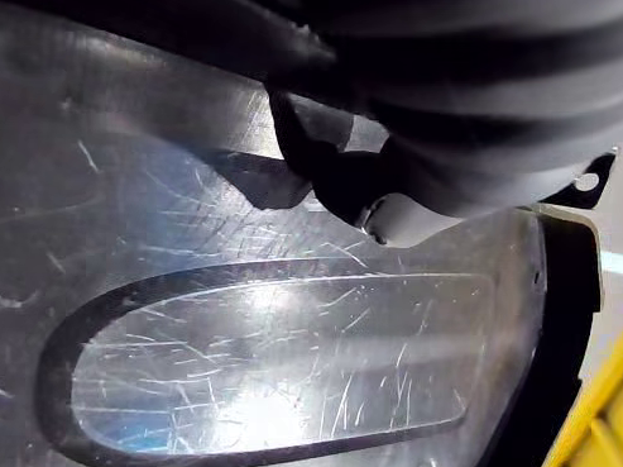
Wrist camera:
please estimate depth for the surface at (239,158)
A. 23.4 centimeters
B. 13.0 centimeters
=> B
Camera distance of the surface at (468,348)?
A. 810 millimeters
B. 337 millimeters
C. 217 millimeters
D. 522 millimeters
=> C
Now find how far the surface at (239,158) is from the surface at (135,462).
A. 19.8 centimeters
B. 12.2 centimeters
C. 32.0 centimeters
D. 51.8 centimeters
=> B
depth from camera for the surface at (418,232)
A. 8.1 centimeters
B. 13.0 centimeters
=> B
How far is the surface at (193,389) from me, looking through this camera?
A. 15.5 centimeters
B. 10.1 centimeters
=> A
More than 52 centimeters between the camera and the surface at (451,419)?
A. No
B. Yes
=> A
